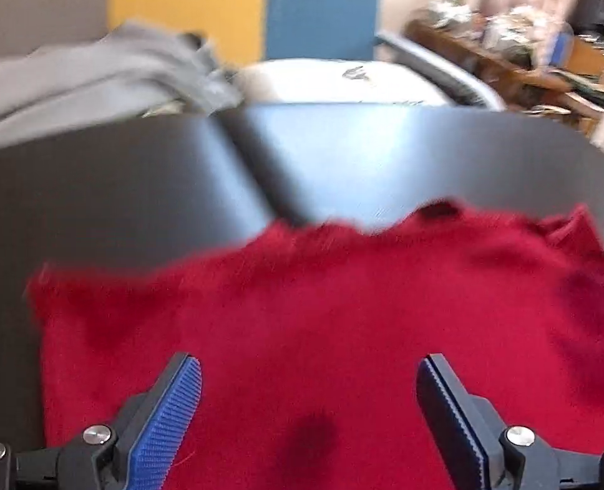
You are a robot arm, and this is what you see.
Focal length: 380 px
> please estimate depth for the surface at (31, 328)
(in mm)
approx. 193 mm
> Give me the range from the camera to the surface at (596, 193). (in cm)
approx. 47.2 cm
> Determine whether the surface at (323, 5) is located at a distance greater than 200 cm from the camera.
no
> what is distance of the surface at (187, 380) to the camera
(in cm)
approx. 9.4 cm
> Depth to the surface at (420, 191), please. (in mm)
approx. 365 mm
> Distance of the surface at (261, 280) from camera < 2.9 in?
no
